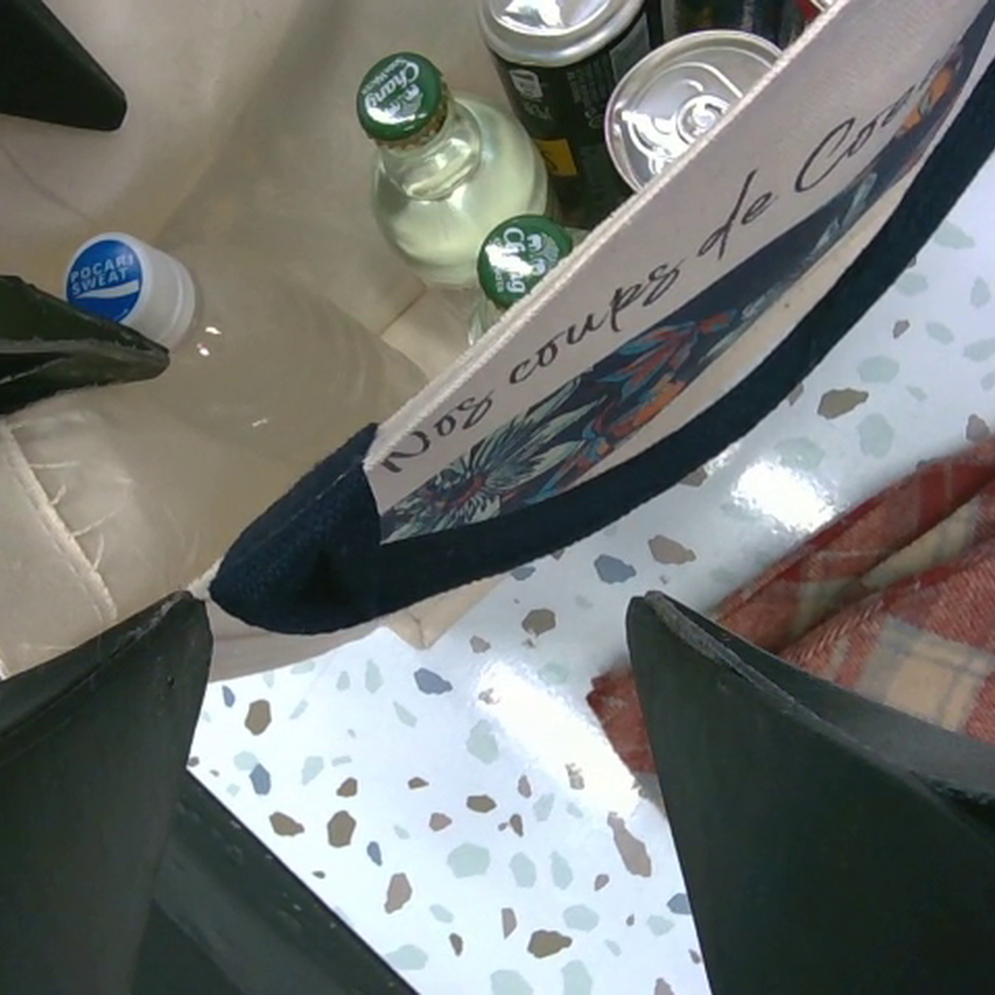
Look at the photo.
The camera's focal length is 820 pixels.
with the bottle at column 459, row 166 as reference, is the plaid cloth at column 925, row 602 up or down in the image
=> down
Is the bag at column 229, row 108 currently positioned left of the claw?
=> Yep.
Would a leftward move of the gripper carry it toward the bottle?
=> Nope.
